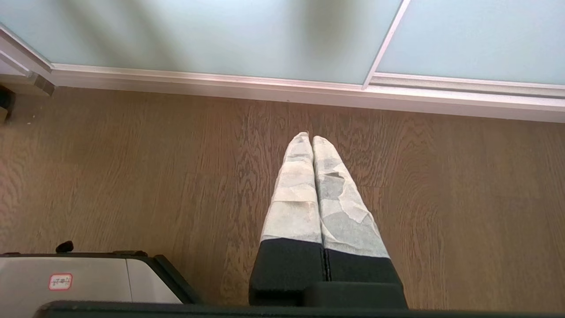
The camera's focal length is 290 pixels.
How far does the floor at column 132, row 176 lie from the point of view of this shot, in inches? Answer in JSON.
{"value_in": 28.0}

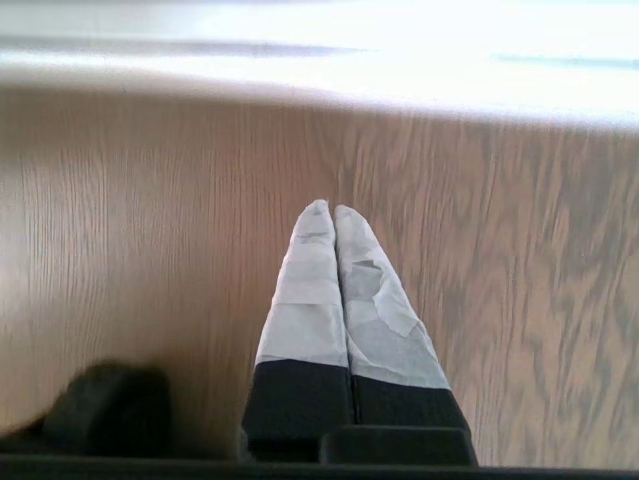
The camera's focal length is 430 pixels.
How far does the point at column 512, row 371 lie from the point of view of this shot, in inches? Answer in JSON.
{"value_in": 15.1}

